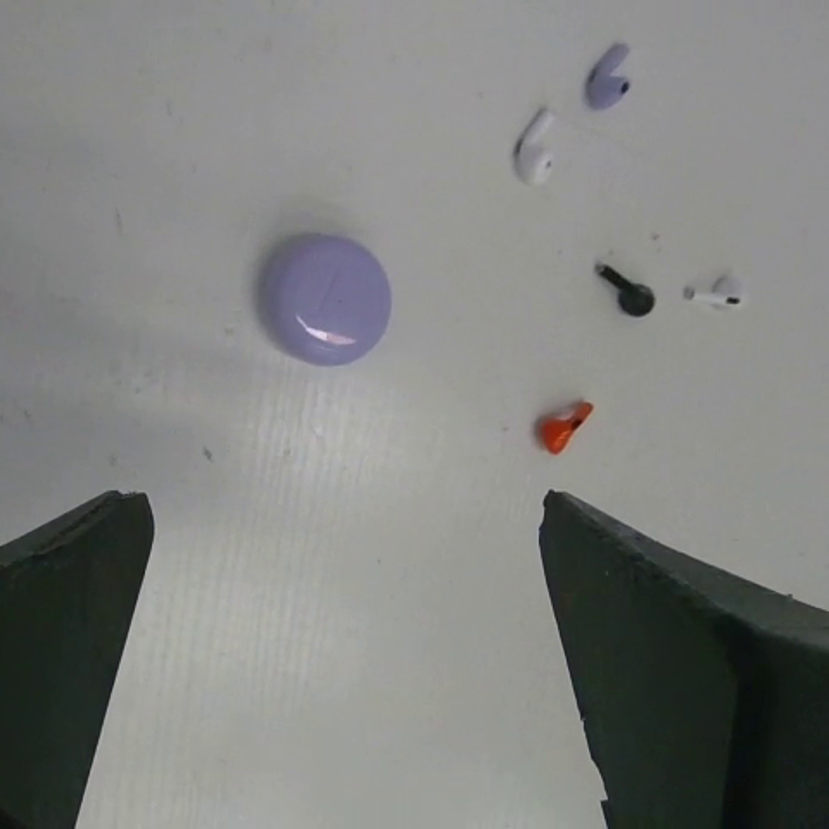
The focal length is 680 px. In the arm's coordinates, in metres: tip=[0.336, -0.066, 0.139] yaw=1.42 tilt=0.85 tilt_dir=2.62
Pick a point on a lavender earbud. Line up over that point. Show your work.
Lavender earbud: at (605, 90)
Where the gripper would land: (222, 437)
Error right in the picture: about 0.169 m
Error up in the picture: about 0.148 m
Picture right, in the arm's axes = (cos(yaw), sin(yaw)) = (cos(1.42), sin(1.42)) = (0.150, 0.989)
Picture up, in the arm's axes = (-sin(yaw), cos(yaw)) = (-0.989, 0.150)
Move = error right * picture right + error up * picture up = 0.169 * (0.150, 0.989) + 0.148 * (-0.989, 0.150) = (-0.121, 0.189) m
Target = tip + move = (0.336, -0.066) + (-0.121, 0.189) = (0.215, 0.123) m
Length of the move = sqrt((-0.121)^2 + 0.189^2) = 0.224 m
Already lined up (within 0.02 m)? 0.224 >= 0.02, so no
